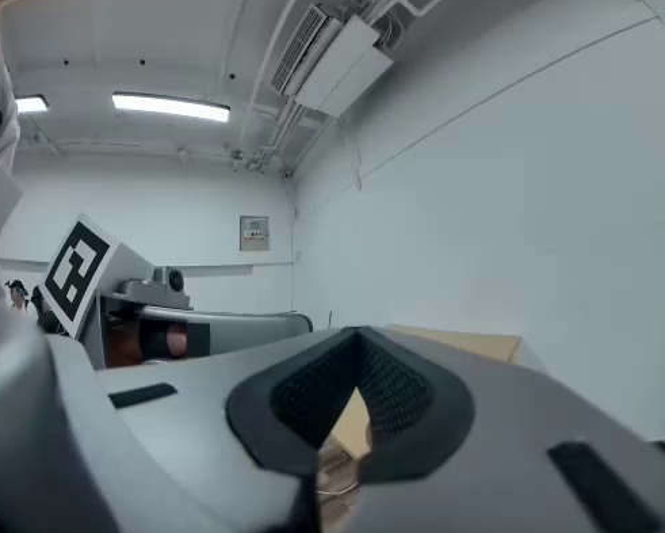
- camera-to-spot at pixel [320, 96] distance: 1.46 m
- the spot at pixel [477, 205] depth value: 0.95 m
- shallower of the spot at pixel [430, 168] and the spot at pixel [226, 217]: the spot at pixel [430, 168]
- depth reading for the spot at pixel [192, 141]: 2.20 m
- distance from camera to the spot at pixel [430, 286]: 1.30 m
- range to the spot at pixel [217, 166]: 2.71 m
